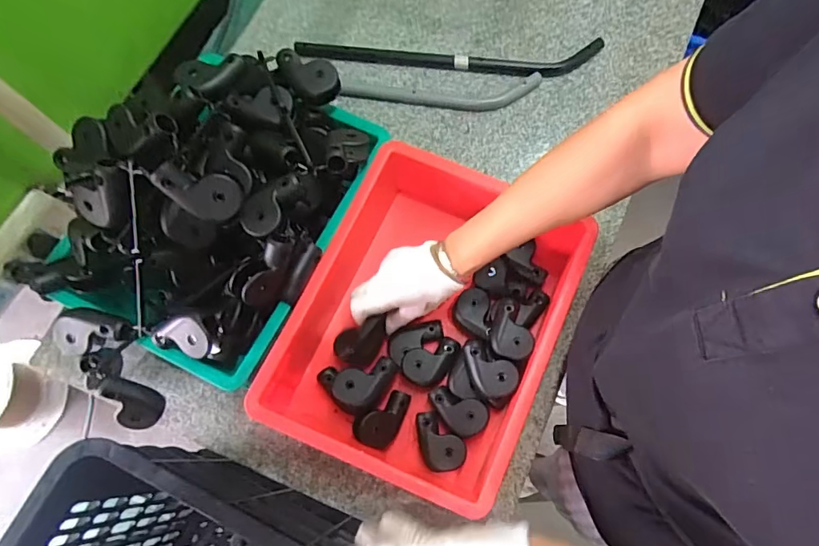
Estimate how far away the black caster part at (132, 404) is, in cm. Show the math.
Edges: (100, 397), (163, 397)
Physical size ≈ 6.8 cm
Size in pixels = 163 - 100 = 63 px
Focal length ≈ 480 px
Distance from the camera = focal length * physical size / size in pixels = 480 * 6.8 / 63 = 51.8 cm
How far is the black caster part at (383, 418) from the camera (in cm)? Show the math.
Edges: (355, 439), (410, 397)
Physical size ≈ 7.8 cm
Size in pixels = sqrt((410 - 355)^2 + (439 - 397)^2) = 69 px
Distance from the camera = focal length * physical size / size in pixels = 480 * 7.8 / 69 = 54.3 cm
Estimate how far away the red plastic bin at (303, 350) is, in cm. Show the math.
Edges: (487, 174), (361, 471)
Physical size ≈ 36.9 cm
Size in pixels = sqrt((487 - 361)^2 + (471 - 174)^2) = 323 px
Distance from the camera = focal length * physical size / size in pixels = 480 * 36.9 / 323 = 54.8 cm
